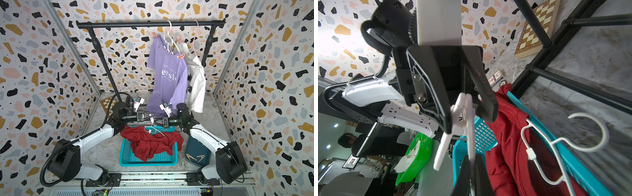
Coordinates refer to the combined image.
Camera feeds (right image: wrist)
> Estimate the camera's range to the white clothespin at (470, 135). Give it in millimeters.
85mm
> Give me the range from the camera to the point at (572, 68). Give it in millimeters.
295mm
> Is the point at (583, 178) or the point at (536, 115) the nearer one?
The point at (583, 178)
